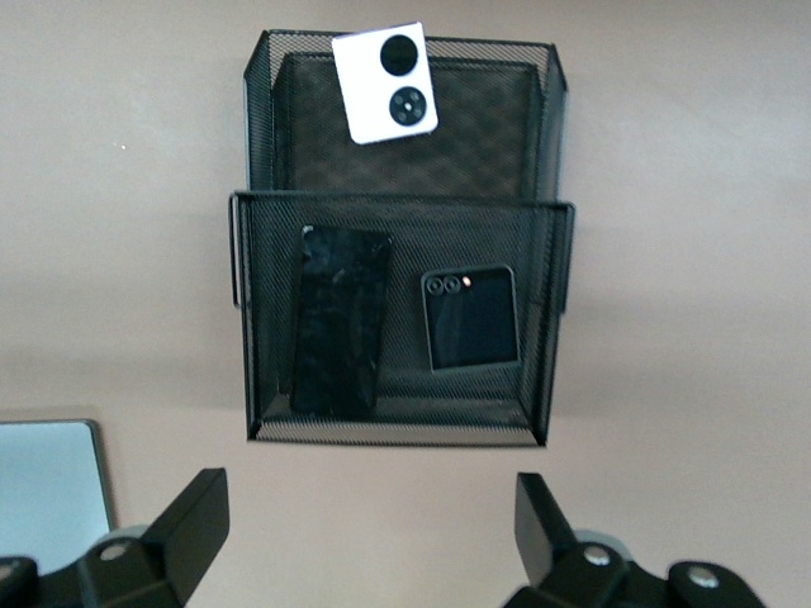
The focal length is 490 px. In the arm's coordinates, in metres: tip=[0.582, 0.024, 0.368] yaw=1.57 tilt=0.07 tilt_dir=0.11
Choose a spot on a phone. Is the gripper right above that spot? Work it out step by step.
Phone: at (345, 262)
Going straight down, the gripper lands at: (390, 325)
Error right in the picture ~ -0.034 m
Error up in the picture ~ 0.053 m
Picture right, in the arm's axes = (cos(yaw), sin(yaw)) = (cos(1.57), sin(1.57)) = (0.001, 1.000)
Picture up, in the arm's axes = (-sin(yaw), cos(yaw)) = (-1.000, 0.001)
Move = error right * picture right + error up * picture up = -0.034 * (0.001, 1.000) + 0.053 * (-1.000, 0.001) = (-0.053, -0.034) m
Target = tip + move = (0.582, 0.024) + (-0.053, -0.034) = (0.529, -0.010) m
Length of the move = sqrt((-0.053)**2 + (-0.034)**2) = 0.063 m
Lined up (within 0.02 m)? 0.063 >= 0.02, so no
